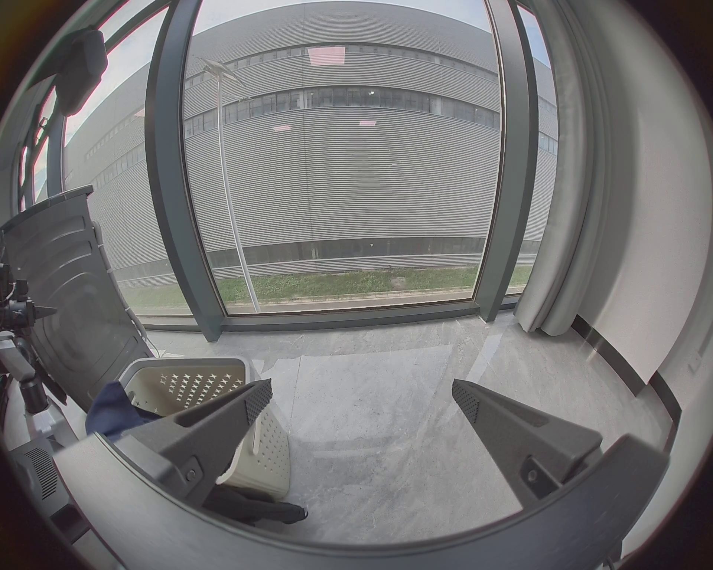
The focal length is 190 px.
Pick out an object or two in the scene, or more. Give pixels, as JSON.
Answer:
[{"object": "basket", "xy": [186, 383]}]

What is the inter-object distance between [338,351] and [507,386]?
719mm

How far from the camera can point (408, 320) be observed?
96.2 centimetres

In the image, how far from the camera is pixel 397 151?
2.181ft

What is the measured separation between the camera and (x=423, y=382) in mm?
659

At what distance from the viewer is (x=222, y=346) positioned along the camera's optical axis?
2.660ft

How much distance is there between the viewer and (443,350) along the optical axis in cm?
78.7

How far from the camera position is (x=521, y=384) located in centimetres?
57.8

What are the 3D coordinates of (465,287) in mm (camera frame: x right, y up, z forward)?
(618, -17, 1012)

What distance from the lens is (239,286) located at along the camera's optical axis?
878 millimetres

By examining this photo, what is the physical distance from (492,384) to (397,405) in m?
0.39

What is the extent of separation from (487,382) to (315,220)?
3.140ft

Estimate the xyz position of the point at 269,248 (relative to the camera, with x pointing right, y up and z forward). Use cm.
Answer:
(-38.6, 16.3, 80.6)

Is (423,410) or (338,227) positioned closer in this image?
(423,410)

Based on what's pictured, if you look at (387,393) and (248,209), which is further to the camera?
(248,209)

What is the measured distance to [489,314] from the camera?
902 mm

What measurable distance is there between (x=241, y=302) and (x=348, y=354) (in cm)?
62.1
